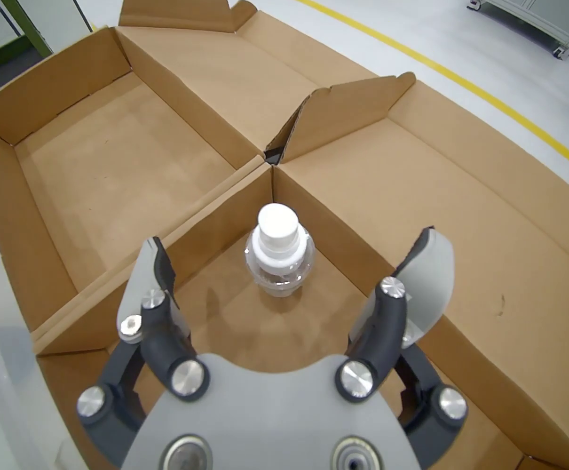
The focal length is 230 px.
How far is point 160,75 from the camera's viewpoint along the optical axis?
0.247 meters

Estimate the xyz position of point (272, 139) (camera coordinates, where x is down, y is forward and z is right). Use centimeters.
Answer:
(-7.7, 18.1, -1.1)

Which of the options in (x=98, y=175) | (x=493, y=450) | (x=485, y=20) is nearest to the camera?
(x=493, y=450)

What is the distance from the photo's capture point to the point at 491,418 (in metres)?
0.174

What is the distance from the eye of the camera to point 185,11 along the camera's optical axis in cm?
30.8

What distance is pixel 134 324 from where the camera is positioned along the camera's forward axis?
8.1 cm

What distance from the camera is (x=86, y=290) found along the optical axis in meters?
0.148

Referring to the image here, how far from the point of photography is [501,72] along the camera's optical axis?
1.382 m

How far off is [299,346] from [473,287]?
14.4 centimetres

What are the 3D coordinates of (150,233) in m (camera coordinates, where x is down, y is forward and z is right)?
(-0.001, 0.231, -0.141)

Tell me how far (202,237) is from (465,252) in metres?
0.218

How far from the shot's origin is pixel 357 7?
5.323ft

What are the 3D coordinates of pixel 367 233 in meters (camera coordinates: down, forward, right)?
(-0.001, 0.162, 0.058)

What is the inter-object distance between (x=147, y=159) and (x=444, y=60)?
1.980 metres

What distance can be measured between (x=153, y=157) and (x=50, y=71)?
0.621 ft

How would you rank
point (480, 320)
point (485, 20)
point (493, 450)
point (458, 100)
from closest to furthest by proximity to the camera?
1. point (480, 320)
2. point (493, 450)
3. point (458, 100)
4. point (485, 20)

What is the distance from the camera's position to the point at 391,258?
0.155m

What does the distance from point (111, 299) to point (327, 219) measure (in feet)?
0.547

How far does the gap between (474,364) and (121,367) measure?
206 mm

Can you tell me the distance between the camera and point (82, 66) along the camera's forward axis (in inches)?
10.74

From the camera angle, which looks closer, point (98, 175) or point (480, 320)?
point (480, 320)

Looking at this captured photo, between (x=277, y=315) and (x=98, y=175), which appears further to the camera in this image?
(x=98, y=175)

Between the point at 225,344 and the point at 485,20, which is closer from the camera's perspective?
the point at 225,344
